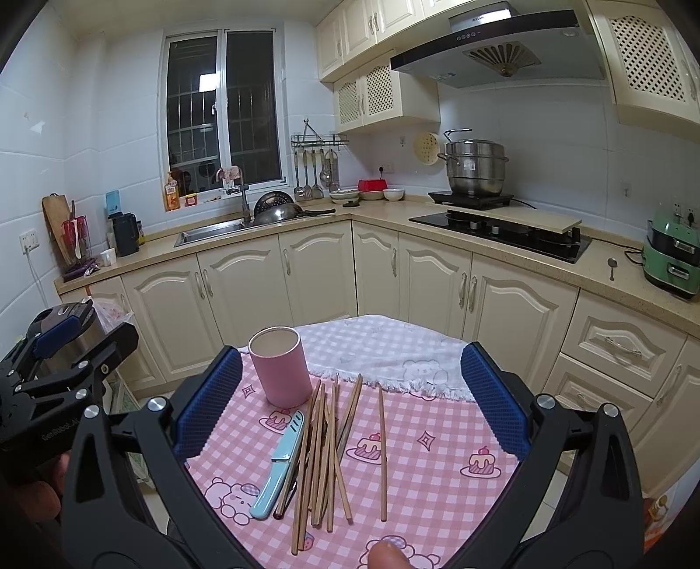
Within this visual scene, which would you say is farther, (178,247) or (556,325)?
(178,247)

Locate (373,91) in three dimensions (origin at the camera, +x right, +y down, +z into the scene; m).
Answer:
(0.132, -1.105, 1.417)

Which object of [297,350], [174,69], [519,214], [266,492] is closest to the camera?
[266,492]

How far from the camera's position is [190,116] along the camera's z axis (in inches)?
54.92

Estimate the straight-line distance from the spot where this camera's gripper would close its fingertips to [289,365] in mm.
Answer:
267

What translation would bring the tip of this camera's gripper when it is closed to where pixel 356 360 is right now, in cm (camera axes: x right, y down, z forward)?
(0.6, 13.2, 35.2)

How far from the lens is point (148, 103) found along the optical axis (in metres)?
1.124

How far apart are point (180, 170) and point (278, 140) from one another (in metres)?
0.752

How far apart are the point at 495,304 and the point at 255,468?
84.8 centimetres

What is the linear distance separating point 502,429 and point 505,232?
100.7cm

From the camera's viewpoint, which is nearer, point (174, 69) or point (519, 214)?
point (519, 214)

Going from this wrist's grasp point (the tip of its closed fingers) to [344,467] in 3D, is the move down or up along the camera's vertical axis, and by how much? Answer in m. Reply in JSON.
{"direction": "down", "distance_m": 0.218}

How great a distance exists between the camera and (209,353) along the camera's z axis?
1.297 metres

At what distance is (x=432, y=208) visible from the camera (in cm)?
151.2

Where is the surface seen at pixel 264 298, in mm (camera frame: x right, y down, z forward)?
(-472, 156, 1386)

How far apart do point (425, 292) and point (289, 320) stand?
0.792 meters

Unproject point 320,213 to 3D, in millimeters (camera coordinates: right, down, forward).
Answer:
(-176, -311, 1483)

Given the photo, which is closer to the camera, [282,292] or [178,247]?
[178,247]

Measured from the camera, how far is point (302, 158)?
1.844 m

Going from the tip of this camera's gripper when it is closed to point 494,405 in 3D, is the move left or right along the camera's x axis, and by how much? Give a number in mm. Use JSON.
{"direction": "right", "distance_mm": 50}

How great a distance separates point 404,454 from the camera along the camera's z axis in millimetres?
290

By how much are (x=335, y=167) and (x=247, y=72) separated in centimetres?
104.9

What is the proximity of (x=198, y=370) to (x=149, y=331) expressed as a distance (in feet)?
1.209

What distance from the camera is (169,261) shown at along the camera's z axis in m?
1.069

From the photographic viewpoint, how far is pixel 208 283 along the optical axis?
1201mm

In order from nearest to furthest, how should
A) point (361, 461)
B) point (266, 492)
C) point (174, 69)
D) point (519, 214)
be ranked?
point (266, 492) < point (361, 461) < point (519, 214) < point (174, 69)

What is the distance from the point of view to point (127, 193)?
1227mm
